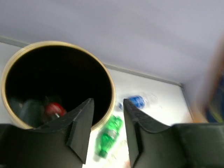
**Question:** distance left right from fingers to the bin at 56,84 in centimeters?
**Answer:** left: 16.7

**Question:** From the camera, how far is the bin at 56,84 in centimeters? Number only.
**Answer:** 41.8

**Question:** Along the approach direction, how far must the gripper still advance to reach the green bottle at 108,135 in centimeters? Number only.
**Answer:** 9.1

